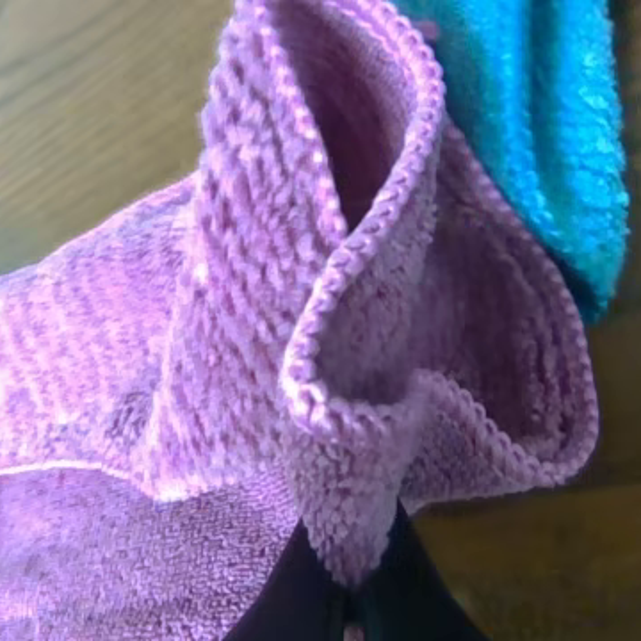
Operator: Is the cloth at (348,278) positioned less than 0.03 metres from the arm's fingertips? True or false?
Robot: False.
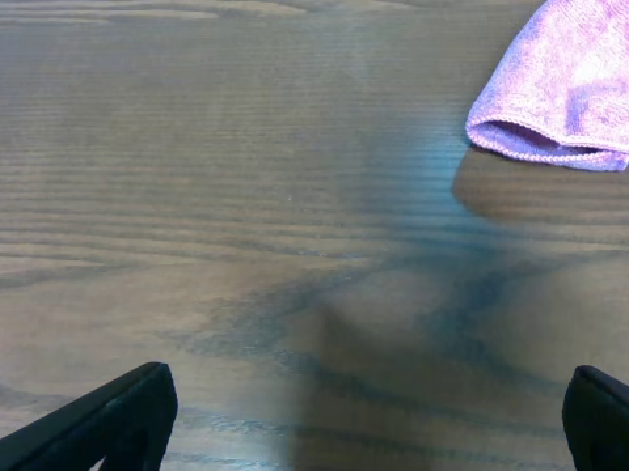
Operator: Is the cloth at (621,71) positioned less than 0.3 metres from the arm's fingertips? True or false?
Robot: True.
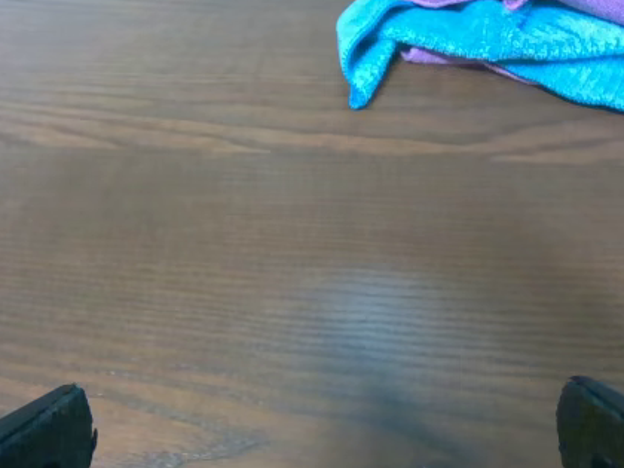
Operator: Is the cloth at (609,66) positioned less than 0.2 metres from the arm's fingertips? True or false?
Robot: False.
